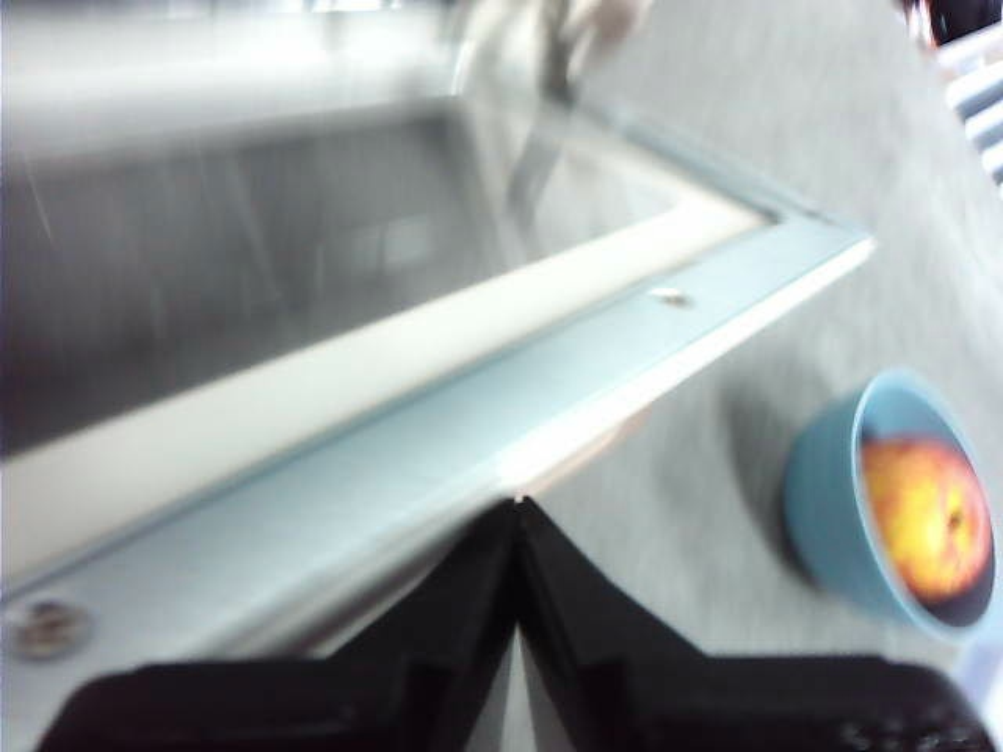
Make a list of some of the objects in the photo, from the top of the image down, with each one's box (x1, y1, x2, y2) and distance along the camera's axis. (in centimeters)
- blue cup: [784, 370, 1000, 641], 31.0 cm
- red yellow apple: [862, 437, 992, 605], 32.2 cm

